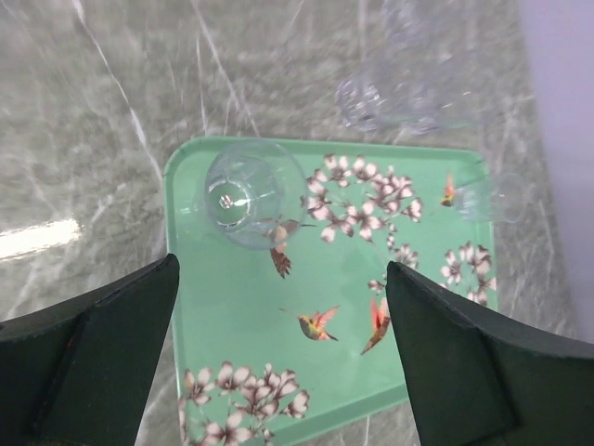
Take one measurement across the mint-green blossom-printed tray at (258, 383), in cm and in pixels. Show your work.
Actual span ~ 30.9 cm
Edges: (324, 142), (341, 424)
Span in pixels = sqrt((341 - 324)**2 + (424 - 142)**2) = 283 px
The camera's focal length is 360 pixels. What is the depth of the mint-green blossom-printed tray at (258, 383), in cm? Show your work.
Distance = focal length * actual span / span in pixels = 360 * 30.9 / 283 = 39.3 cm
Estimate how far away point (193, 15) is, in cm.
34.6
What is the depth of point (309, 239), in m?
0.39
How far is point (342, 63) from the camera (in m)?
0.43
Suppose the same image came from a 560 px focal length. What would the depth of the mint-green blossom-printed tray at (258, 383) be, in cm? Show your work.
Distance = focal length * actual span / span in pixels = 560 * 30.9 / 283 = 61.1 cm
